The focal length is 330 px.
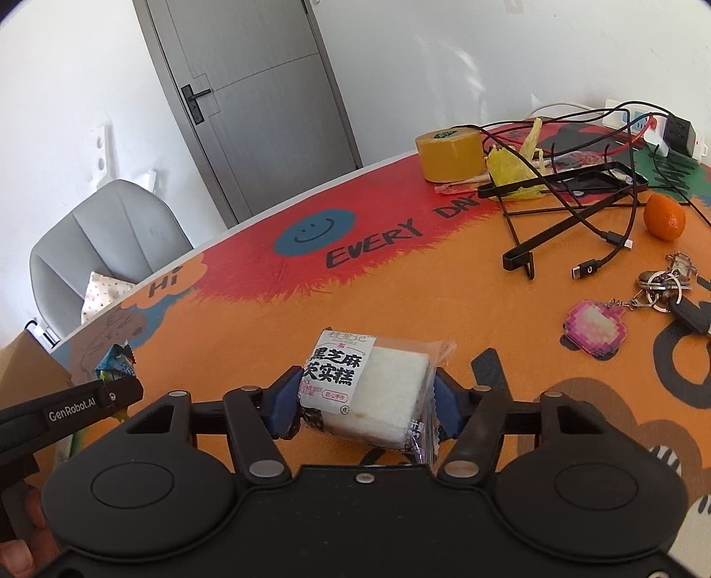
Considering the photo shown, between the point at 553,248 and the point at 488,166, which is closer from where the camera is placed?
the point at 553,248

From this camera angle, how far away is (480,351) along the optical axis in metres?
0.186

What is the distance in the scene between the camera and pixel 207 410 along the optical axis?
8.5 cm

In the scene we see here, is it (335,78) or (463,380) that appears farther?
(335,78)

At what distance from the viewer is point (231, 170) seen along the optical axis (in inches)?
63.94

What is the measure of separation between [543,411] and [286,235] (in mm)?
344

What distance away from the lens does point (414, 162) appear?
0.450 metres

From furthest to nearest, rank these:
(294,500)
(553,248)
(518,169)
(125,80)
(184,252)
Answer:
(125,80)
(184,252)
(518,169)
(553,248)
(294,500)

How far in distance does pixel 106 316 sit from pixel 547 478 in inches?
20.74

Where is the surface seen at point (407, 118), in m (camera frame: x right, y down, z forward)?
(0.163, -0.673, 1.147)

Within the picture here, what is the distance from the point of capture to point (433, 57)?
0.797 meters

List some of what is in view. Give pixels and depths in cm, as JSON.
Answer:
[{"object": "tape roll", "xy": [449, 153], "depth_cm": 34.4}, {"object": "black sesame cake", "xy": [368, 387], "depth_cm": 11.9}]

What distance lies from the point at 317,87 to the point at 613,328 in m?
1.871

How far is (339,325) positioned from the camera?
237 mm

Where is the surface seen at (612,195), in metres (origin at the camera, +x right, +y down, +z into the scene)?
(0.236, -0.094, 0.242)

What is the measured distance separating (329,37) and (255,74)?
42.8cm

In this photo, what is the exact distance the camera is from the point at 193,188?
5.188 ft

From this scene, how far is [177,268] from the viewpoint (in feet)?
1.345
